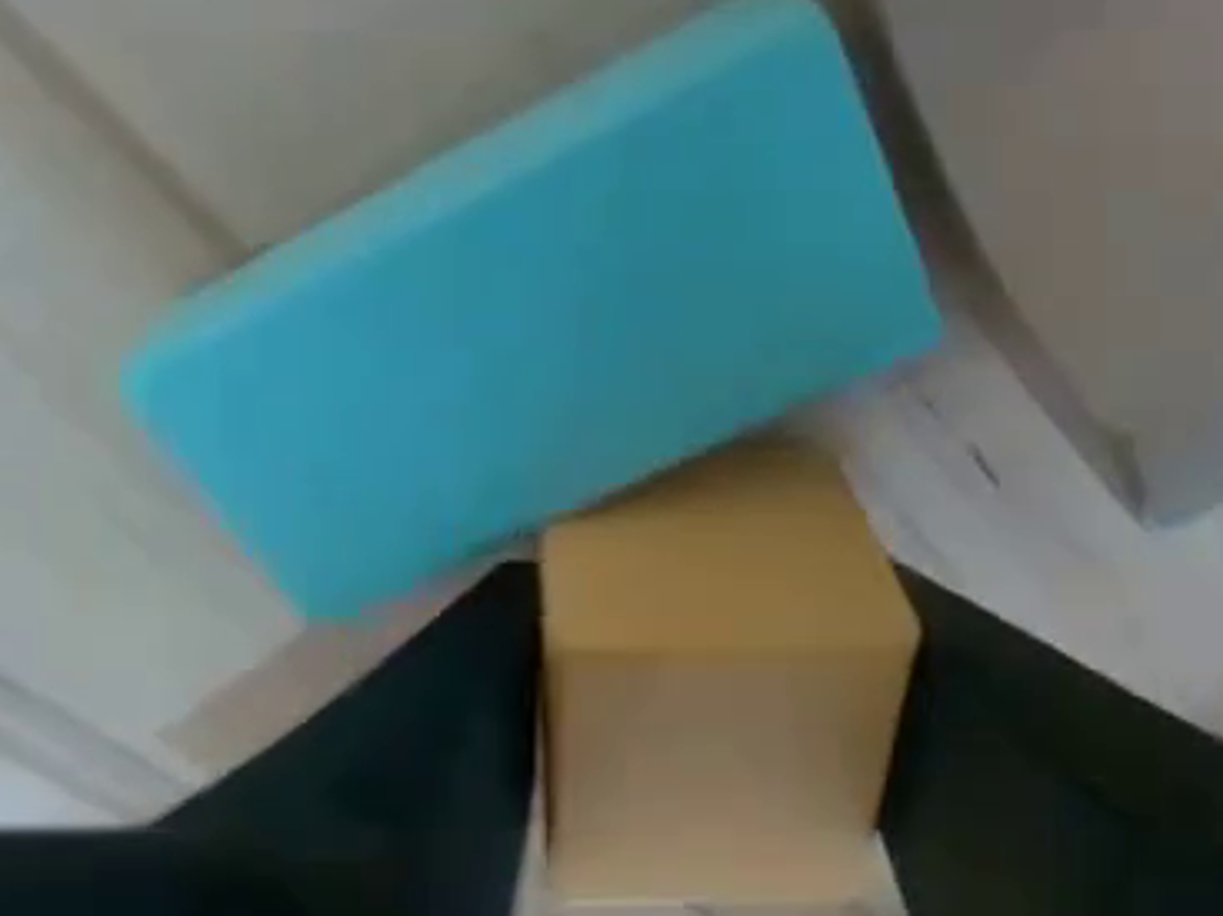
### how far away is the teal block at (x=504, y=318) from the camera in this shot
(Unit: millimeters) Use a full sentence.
The depth of the teal block at (x=504, y=318) is 76 mm.

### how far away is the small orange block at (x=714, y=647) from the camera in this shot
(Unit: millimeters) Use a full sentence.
The depth of the small orange block at (x=714, y=647) is 80 mm.

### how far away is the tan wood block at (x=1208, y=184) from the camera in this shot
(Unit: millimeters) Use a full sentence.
The depth of the tan wood block at (x=1208, y=184) is 91 mm.

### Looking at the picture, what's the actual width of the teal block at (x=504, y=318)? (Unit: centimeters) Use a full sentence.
The true width of the teal block at (x=504, y=318) is 2.9 cm.

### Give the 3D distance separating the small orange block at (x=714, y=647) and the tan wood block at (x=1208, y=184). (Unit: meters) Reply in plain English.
Straight-line distance, the small orange block at (x=714, y=647) to the tan wood block at (x=1208, y=184): 0.058 m.

